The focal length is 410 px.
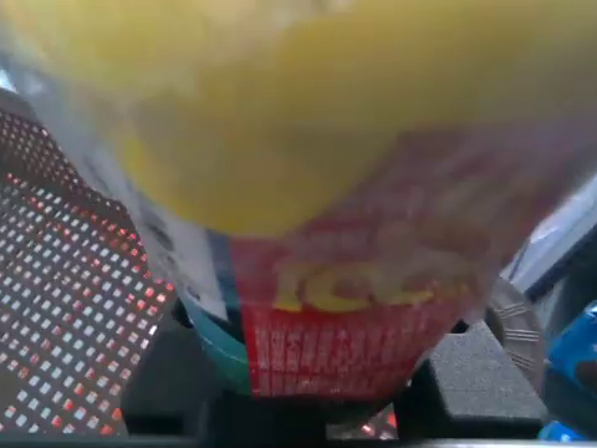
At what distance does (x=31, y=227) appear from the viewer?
33.0cm

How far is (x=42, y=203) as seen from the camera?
34.4 centimetres

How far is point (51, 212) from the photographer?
34.0cm

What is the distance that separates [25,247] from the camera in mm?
320

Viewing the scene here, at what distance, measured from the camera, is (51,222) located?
334 millimetres

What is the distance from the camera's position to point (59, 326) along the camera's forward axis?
29.0cm

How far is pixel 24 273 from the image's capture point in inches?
12.16

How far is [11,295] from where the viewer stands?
0.985ft
